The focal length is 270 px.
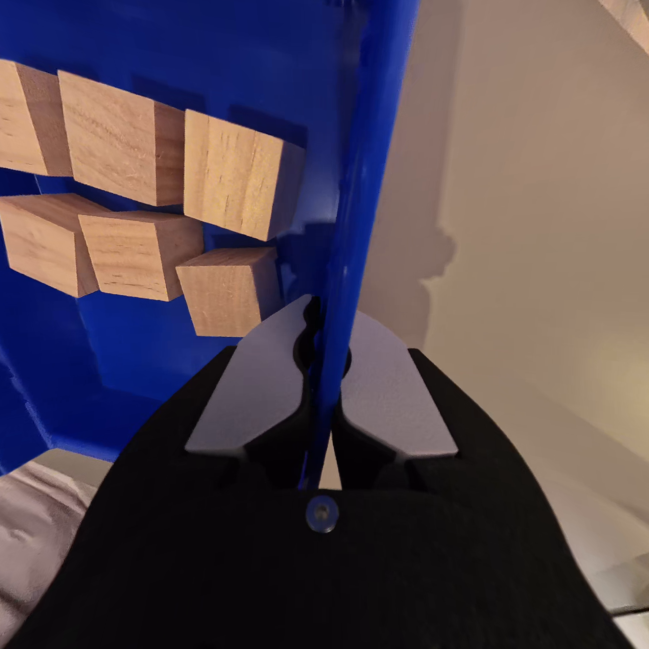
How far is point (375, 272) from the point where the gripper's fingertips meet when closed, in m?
0.04

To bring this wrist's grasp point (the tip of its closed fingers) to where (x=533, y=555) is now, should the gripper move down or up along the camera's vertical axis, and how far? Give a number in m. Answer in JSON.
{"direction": "down", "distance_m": 0.050}

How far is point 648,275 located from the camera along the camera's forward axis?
0.14m

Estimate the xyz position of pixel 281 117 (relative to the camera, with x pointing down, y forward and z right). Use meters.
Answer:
(-0.097, 0.127, -0.020)

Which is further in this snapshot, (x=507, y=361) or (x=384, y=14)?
(x=507, y=361)

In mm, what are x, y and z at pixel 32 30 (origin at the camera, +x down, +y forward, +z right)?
(-135, 125, -134)

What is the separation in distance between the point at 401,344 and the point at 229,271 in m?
0.09

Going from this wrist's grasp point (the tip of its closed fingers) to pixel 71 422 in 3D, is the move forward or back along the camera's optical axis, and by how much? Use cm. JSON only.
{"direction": "forward", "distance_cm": 5.9}

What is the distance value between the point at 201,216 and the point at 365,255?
0.286ft

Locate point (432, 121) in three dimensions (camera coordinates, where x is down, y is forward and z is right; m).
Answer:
(-0.092, 0.123, 0.049)

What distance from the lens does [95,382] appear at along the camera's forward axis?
0.713 ft

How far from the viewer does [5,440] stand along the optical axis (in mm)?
169

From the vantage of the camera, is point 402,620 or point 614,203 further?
point 614,203

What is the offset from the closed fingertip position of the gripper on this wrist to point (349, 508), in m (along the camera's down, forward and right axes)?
(0.044, -0.093, 0.005)

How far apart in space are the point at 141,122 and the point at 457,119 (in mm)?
133

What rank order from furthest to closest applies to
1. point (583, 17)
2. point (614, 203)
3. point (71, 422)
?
point (71, 422), point (614, 203), point (583, 17)

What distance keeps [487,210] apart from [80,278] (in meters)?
0.21

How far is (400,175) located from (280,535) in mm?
147

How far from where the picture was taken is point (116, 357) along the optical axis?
8.28 inches

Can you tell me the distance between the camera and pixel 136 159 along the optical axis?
0.11 m

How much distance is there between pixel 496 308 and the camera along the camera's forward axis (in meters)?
0.16

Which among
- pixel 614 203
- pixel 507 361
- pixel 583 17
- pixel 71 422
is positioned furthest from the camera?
pixel 71 422

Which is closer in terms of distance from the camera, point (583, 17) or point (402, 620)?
point (402, 620)

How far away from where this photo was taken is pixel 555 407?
7.12 inches

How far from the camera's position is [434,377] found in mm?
83

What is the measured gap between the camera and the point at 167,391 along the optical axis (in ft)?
0.72

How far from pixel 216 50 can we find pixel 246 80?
17 mm
